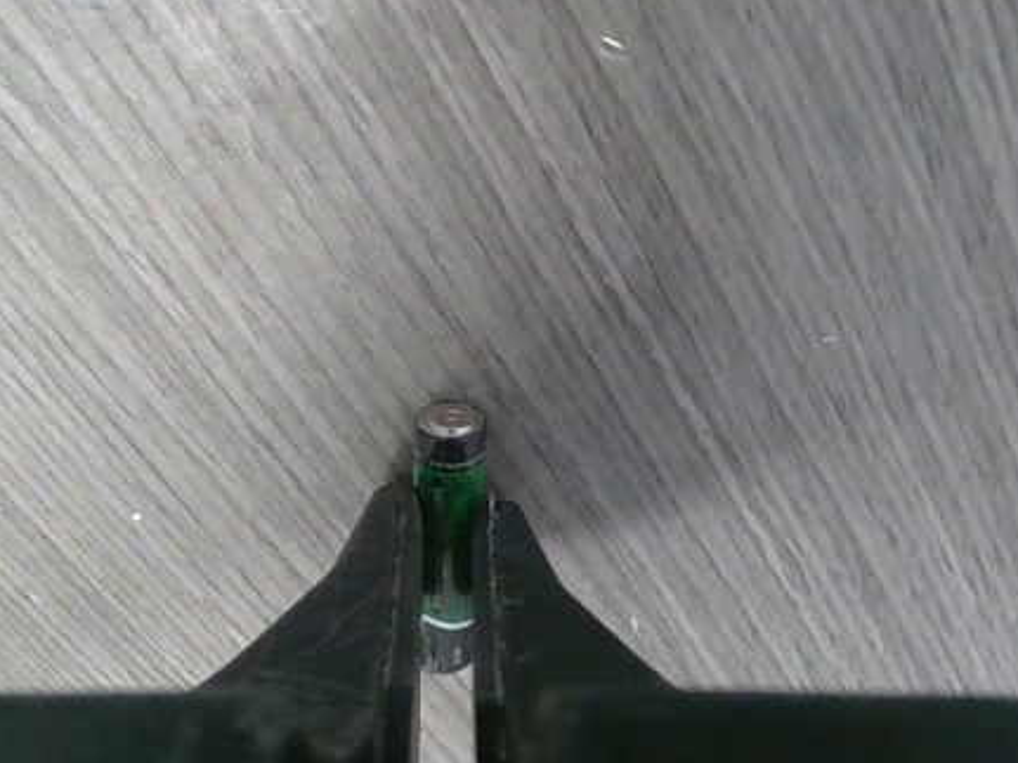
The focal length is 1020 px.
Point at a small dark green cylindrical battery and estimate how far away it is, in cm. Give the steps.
Location: (449, 464)
Opposite edges: (451, 402), (451, 672)
Apparent size = 672 - 402 = 270 px
True size ≈ 3.7 cm
Depth = focal length * true size / apparent size = 1020 * 3.7 / 270 = 14.0 cm
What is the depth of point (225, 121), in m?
0.123
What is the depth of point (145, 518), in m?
0.154
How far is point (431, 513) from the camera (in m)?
0.133
